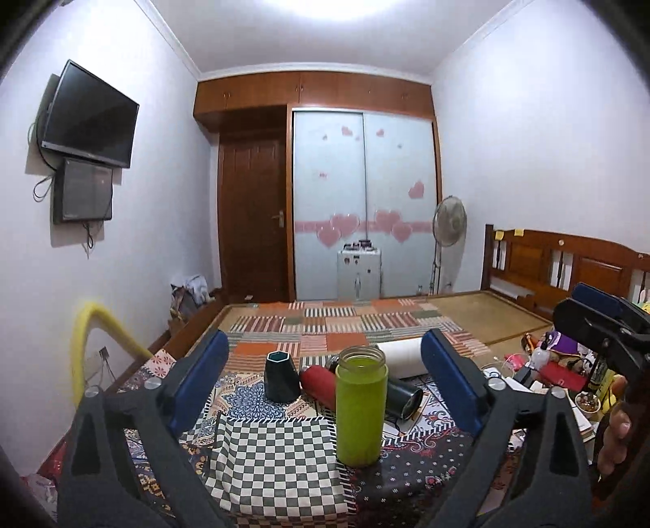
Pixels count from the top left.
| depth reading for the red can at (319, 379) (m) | 0.41 |
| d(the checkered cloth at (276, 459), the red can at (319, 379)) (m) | 0.17 |
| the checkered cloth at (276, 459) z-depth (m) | 0.27 |
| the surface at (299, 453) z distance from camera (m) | 0.29 |
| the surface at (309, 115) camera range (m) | 2.14 |
